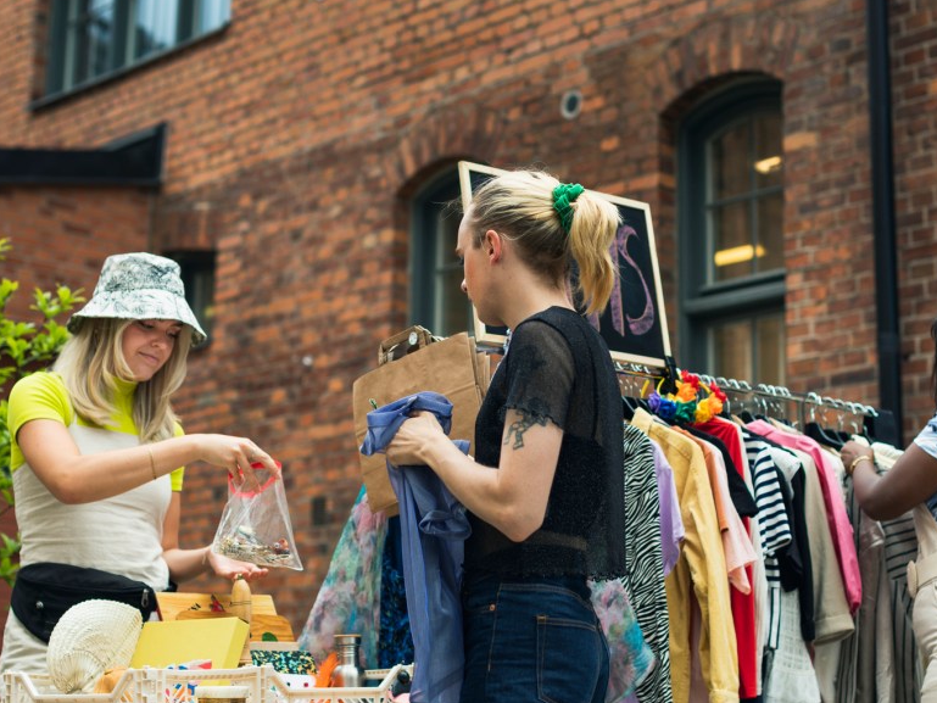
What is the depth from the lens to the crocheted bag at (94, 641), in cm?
379.3
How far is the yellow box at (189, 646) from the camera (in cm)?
390.4
